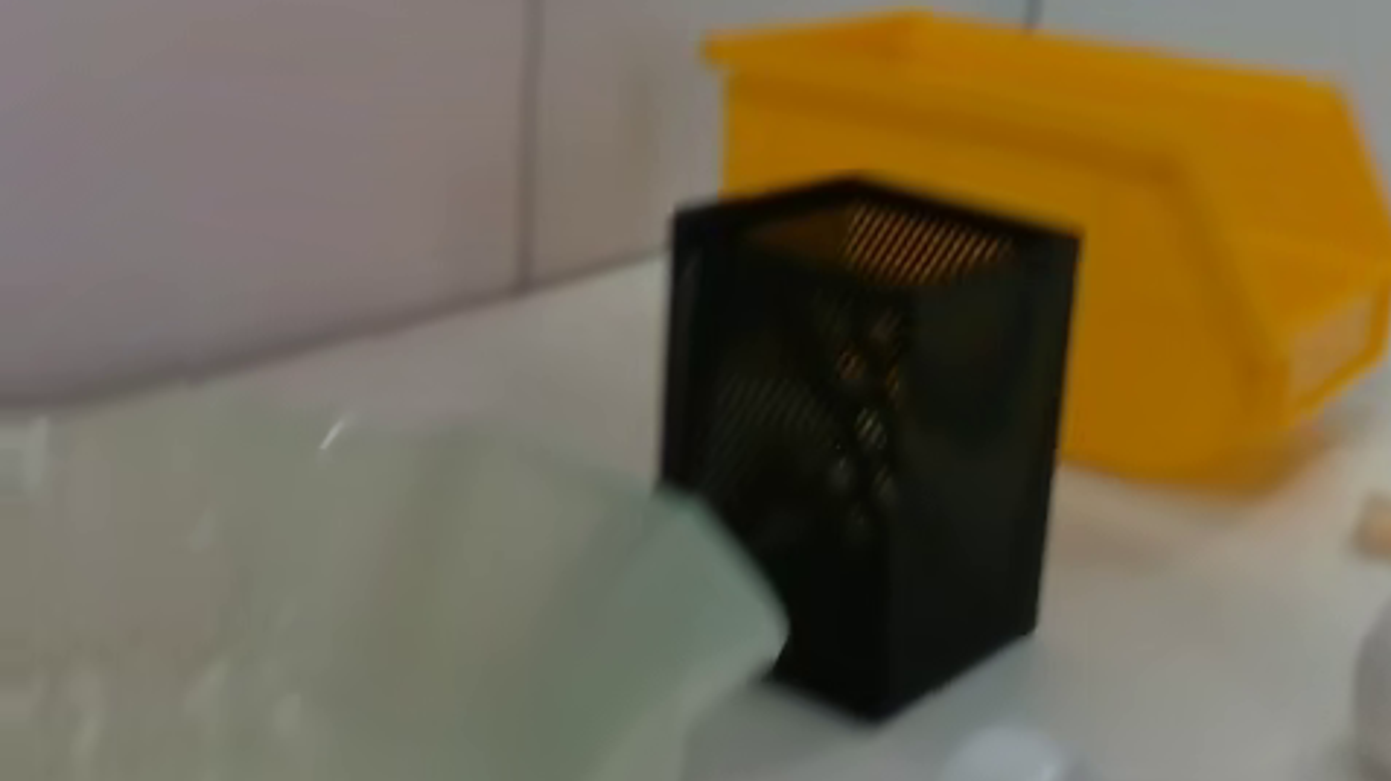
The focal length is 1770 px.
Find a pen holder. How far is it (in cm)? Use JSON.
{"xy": [864, 333], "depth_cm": 38.7}
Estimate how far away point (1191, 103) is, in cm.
65.6
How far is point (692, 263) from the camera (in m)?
0.409
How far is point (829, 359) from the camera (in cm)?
39.3
